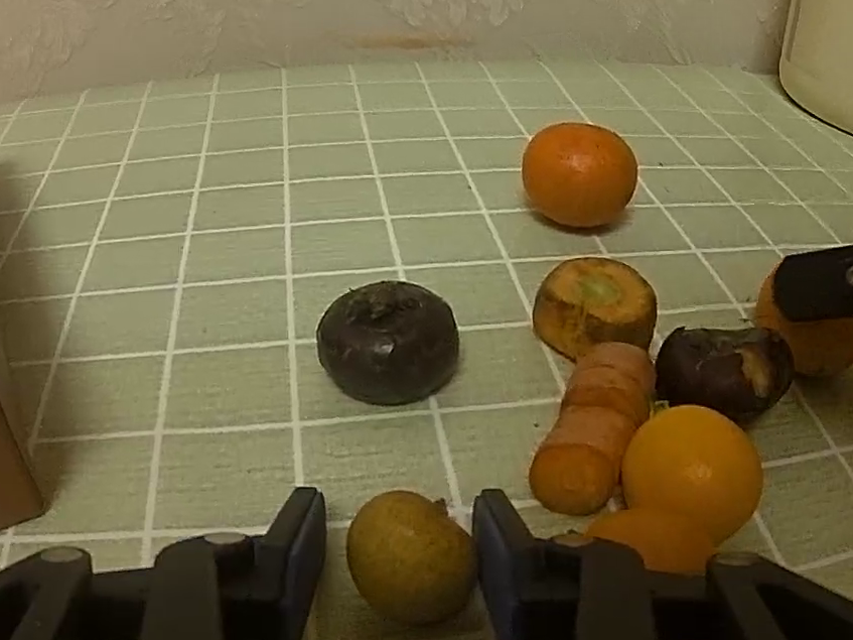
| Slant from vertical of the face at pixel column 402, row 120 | 90 deg |
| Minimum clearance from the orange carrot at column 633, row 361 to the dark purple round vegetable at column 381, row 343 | 0.033 m |
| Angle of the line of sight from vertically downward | 52 deg |
